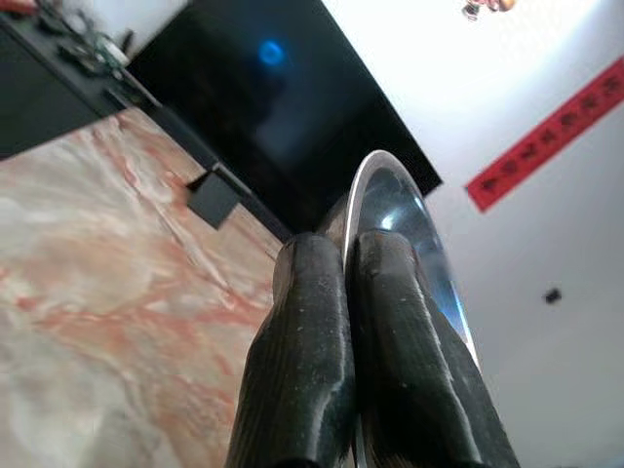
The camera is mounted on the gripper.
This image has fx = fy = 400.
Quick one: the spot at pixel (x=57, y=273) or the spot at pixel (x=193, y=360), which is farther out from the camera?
the spot at pixel (x=193, y=360)
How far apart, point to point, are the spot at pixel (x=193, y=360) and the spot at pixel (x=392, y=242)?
approx. 0.329 meters
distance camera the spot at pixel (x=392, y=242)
approx. 0.091 meters
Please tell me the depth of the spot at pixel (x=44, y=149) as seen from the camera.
approx. 0.423 meters
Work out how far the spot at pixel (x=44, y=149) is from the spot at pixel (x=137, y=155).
approx. 0.234 meters
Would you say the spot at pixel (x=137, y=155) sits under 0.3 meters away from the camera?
nope
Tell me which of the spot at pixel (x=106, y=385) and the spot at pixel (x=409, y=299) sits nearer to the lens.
the spot at pixel (x=409, y=299)
